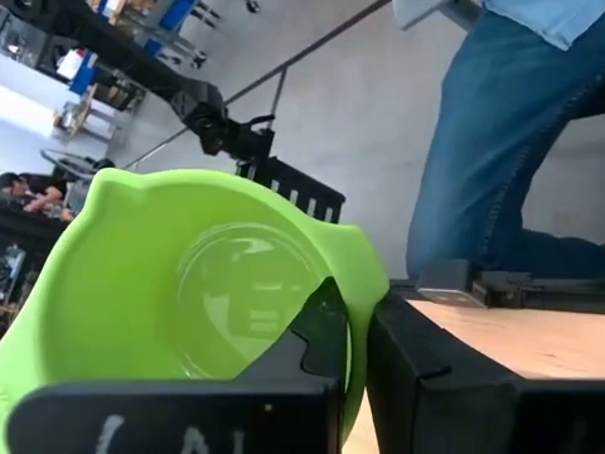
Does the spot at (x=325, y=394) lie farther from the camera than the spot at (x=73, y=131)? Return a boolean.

false

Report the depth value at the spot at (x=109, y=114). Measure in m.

Depth: 5.85 m.

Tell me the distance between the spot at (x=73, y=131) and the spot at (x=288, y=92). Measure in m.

The distance is about 3.78 m.

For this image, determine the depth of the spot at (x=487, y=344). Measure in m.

Around 0.31 m.

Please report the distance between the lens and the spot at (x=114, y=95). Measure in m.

Looks like 5.91 m.

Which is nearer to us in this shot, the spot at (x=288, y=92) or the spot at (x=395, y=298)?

That's the spot at (x=395, y=298).

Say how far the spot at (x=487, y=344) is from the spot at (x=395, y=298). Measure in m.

Around 0.26 m.

